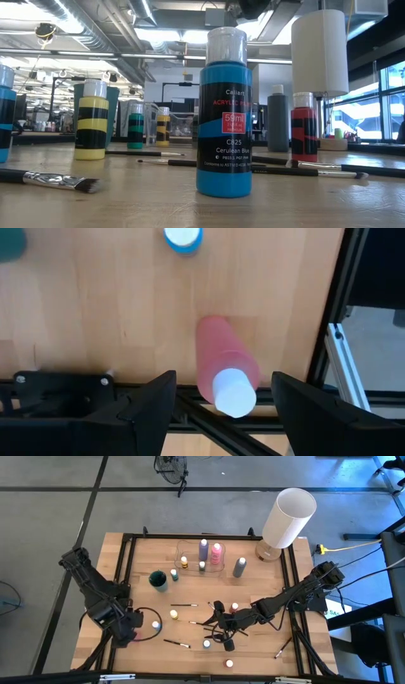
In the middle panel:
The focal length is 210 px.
* **L/R offset from the gripper to the tall pink bottle at [225, 370]:** right by 0.4 cm
* **the tall pink bottle at [225, 370] depth along approach from the gripper tips:** 3.5 cm
